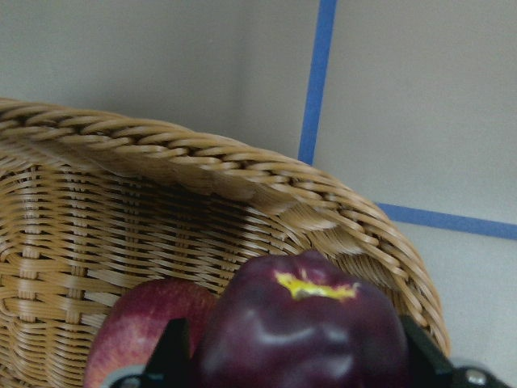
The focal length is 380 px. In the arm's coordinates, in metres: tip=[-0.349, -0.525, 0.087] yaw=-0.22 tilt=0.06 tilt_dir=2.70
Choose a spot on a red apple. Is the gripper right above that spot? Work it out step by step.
Red apple: pixel (128, 335)
Where the gripper would land: (287, 329)
Error right in the image ≈ -0.079 m
Error up in the image ≈ -0.014 m
Image right, in the arm's axes = (cos(yaw), sin(yaw)) = (cos(-0.22), sin(-0.22)) = (0.976, -0.218)
Image up, in the arm's axes = (-sin(yaw), cos(yaw)) = (0.218, 0.976)
Move = error right × image right + error up × image up = -0.079 × (0.976, -0.218) + (-0.014) × (0.218, 0.976) = (-0.080, 0.004) m
New position = tip + move = (-0.349, -0.525) + (-0.080, 0.004) = (-0.429, -0.521) m
Distance to move = √((-0.080)² + 0.004²) = 0.080 m
Lined up (within 0.02 m)? 0.080 ≥ 0.02, so no
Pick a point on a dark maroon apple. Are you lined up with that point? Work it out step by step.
Dark maroon apple: pixel (295, 322)
Where the gripper would land: (287, 329)
Error right in the image ≈ 0.003 m
Error up in the image ≈ 0.019 m
Image right, in the arm's axes = (cos(yaw), sin(yaw)) = (cos(-0.22), sin(-0.22)) = (0.976, -0.218)
Image up, in the arm's axes = (-sin(yaw), cos(yaw)) = (0.218, 0.976)
Move = error right × image right + error up × image up = 0.003 × (0.976, -0.218) + 0.019 × (0.218, 0.976) = (0.007, 0.018) m
New position = tip + move = (-0.349, -0.525) + (0.007, 0.018) = (-0.342, -0.507) m
Distance to move = √(0.007² + 0.018²) = 0.019 m
Lined up (within 0.02 m)? 0.019 < 0.02, so yes
